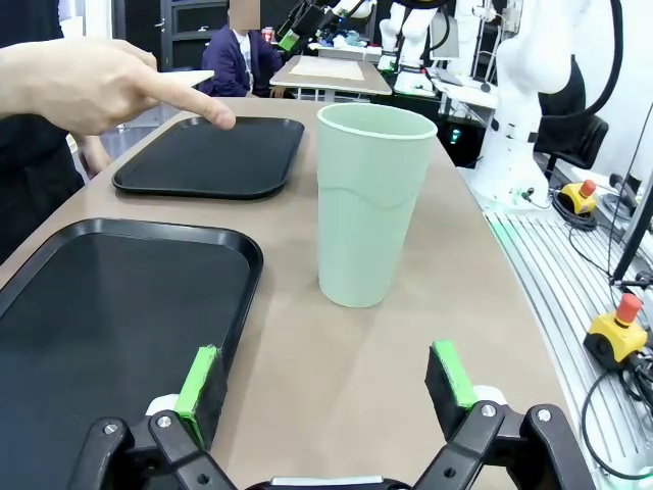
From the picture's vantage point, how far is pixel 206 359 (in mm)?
121

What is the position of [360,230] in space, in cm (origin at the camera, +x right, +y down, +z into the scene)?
(2.6, -1.5, 26.8)

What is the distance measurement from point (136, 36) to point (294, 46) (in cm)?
470.0

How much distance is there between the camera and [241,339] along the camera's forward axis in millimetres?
282

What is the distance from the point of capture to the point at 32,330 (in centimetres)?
25.1

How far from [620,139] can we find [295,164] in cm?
305.8

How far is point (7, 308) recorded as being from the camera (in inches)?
10.41

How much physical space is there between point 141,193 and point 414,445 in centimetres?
44.2

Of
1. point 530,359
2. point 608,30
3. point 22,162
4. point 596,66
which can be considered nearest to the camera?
point 530,359

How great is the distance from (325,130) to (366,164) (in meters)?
0.037

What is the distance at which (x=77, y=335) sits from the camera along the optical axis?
10.16 inches

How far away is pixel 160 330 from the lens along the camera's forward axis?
10.89 inches

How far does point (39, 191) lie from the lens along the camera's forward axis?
0.427 m

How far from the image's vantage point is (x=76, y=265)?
32.6 cm

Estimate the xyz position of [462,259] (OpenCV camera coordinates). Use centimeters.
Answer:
(15.3, 1.0, 39.4)

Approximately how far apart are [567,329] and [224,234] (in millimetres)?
533

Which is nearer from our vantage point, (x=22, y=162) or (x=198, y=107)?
(x=198, y=107)

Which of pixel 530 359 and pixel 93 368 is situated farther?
pixel 530 359

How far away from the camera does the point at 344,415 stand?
9.22 inches

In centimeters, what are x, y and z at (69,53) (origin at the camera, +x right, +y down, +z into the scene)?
(-18.9, -14.6, 19.8)

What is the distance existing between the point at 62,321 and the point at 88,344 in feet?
0.146

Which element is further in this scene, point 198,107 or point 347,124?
point 347,124

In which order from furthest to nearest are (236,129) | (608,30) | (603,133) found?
(608,30)
(603,133)
(236,129)
